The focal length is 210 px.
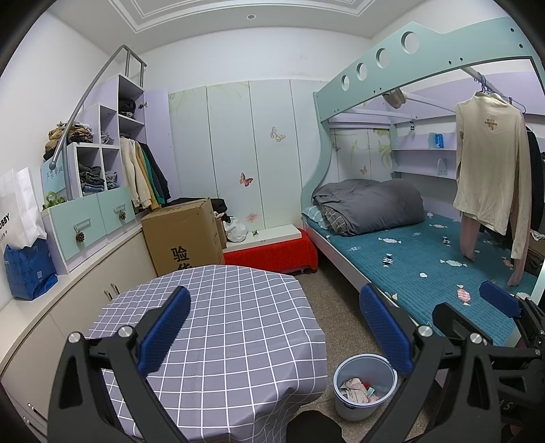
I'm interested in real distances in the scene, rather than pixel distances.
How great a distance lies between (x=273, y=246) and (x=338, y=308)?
0.71 m

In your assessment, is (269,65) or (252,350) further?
(269,65)

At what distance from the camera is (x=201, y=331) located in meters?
0.38

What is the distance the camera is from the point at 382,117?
1846mm

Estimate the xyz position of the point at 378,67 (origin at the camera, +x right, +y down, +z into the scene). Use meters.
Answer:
(0.570, -0.873, 0.783)

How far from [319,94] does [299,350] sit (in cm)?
196.3

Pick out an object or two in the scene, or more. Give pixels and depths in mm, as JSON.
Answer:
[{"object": "pale blue waste bin", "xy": [364, 385], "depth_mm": 687}, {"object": "teal mattress", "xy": [426, 269], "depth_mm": 862}, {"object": "cardboard box", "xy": [186, 235], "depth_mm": 1210}, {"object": "checked table", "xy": [218, 327], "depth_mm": 387}, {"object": "red-covered low bench", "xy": [273, 252], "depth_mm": 1716}]

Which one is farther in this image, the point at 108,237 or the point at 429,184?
the point at 429,184

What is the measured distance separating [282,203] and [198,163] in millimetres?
882

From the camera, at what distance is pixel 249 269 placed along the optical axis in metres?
0.62

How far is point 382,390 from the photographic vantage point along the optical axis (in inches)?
23.98

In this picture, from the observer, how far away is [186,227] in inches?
47.08

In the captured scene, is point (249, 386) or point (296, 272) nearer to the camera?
point (249, 386)

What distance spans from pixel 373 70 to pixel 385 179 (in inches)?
58.06

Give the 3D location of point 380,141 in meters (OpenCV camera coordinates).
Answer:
(1.169, -0.955, 1.960)

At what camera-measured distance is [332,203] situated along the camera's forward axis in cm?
158.4

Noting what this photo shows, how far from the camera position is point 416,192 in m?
1.44

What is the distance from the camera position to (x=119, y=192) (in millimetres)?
1051
